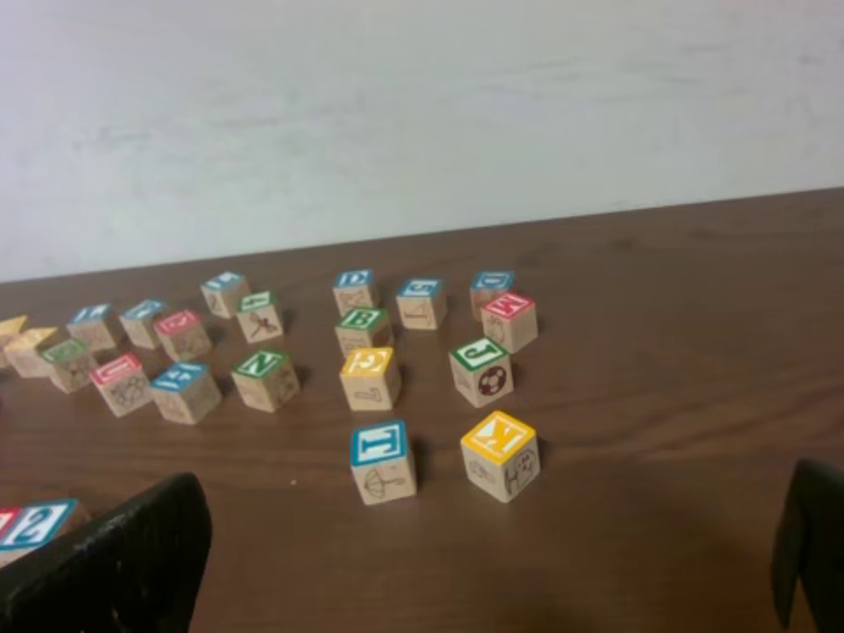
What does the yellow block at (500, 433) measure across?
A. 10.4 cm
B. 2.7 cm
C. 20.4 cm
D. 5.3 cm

B.

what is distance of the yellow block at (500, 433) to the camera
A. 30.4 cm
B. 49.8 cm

A.

